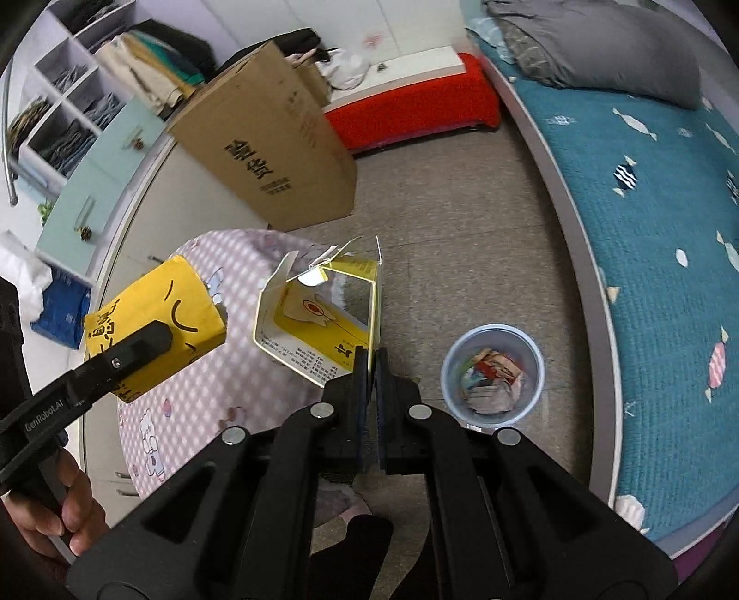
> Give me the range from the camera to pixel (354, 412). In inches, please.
3.1 in
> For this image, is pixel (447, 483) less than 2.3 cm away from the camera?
no
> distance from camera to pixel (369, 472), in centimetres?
81.3 cm
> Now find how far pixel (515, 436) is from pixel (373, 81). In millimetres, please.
1389 mm
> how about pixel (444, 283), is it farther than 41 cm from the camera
yes
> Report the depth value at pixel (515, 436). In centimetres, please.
6.2 cm
